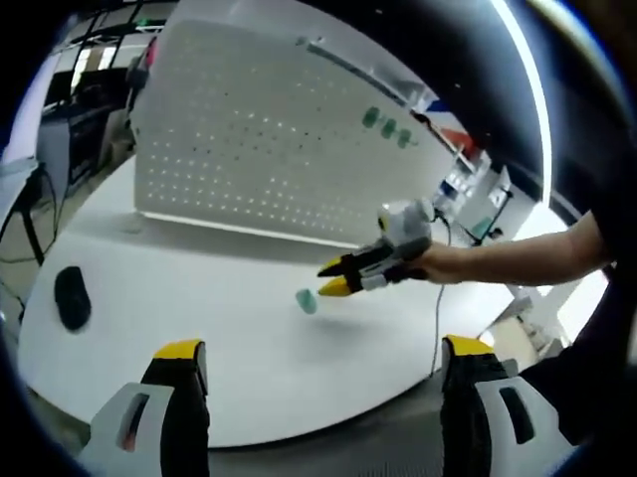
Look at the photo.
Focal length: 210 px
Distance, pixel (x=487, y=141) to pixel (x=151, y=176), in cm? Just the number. 515.2
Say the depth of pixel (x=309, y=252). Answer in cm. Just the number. 47.2
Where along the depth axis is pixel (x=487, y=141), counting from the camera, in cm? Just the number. 307.9
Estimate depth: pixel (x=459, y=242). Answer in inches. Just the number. 59.2
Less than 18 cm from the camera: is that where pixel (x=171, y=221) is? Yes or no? No.
